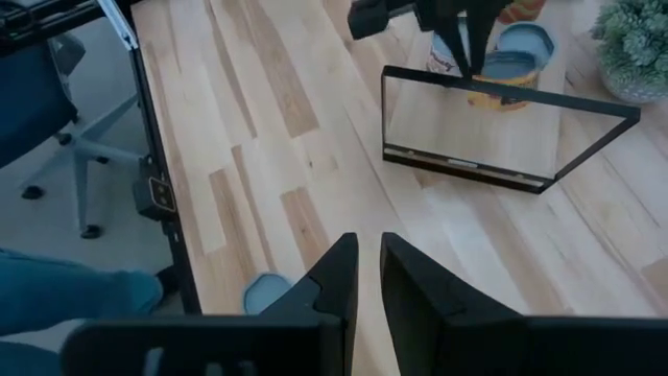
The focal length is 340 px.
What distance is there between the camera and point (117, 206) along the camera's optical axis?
4.847 ft

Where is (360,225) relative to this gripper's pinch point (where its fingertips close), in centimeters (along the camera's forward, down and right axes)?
(33.0, 2.6, 1.8)

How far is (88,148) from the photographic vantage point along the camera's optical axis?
141.0 centimetres

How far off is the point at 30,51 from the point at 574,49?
1550 mm

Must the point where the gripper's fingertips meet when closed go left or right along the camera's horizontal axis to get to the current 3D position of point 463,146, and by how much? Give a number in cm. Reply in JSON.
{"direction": "right", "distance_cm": 14.1}

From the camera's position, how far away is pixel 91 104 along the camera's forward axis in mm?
1659

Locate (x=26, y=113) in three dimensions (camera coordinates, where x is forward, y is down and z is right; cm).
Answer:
(102.6, -23.7, -96.0)

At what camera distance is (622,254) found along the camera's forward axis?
38.5cm

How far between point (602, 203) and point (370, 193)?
0.933 feet

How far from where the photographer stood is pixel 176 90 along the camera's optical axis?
56.3 cm

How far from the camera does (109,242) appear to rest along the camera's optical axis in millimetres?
1425

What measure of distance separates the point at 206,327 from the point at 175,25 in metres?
0.727

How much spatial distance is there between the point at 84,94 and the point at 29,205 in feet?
1.935

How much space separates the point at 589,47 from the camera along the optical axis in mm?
486

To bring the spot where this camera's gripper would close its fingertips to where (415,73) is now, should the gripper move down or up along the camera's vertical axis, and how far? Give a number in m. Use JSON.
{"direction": "up", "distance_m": 0.120}

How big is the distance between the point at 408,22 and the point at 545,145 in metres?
0.298

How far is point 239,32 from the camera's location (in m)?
0.590

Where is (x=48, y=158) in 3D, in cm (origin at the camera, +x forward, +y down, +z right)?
(161.6, -15.7, -140.6)

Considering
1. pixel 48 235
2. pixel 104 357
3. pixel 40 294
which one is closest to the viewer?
pixel 104 357

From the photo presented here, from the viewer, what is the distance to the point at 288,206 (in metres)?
0.462

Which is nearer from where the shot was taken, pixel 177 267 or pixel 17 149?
pixel 177 267

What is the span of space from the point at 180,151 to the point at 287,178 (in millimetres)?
182

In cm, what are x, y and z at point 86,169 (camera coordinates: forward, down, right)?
(143.2, -8.9, -108.3)

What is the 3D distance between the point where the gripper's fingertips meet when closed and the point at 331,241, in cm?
33.2

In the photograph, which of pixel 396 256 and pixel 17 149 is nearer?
pixel 396 256

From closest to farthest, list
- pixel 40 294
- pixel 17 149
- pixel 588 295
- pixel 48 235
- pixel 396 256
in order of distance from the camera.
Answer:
pixel 396 256
pixel 588 295
pixel 40 294
pixel 17 149
pixel 48 235

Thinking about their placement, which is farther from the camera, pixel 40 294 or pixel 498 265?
pixel 40 294
